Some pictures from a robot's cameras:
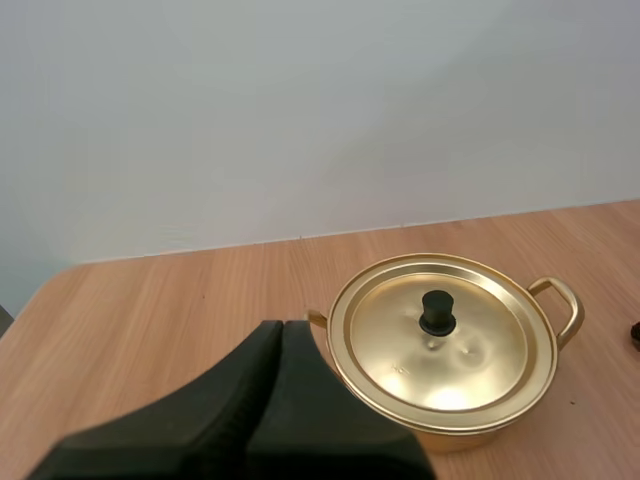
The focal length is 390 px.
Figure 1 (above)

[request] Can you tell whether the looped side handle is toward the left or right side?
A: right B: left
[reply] A
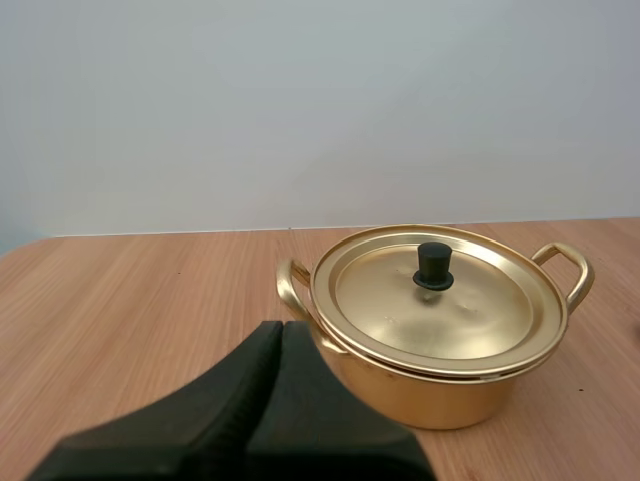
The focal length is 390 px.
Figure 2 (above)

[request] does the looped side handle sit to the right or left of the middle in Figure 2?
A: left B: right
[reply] B
